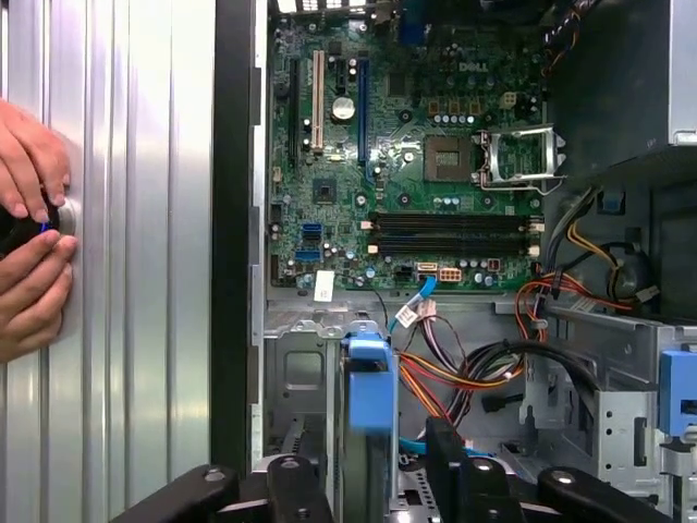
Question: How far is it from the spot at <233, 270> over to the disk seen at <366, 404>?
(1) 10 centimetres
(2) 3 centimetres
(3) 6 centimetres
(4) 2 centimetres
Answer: 1

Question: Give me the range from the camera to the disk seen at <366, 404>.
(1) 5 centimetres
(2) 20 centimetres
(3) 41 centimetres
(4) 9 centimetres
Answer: 2

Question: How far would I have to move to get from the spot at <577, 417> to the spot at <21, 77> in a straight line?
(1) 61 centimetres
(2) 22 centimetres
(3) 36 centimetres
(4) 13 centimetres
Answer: 1

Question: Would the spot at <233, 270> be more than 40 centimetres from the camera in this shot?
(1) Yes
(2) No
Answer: 2

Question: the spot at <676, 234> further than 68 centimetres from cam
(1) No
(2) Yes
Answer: 1

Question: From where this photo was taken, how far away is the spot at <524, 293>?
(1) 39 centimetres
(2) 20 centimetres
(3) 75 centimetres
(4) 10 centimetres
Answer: 1

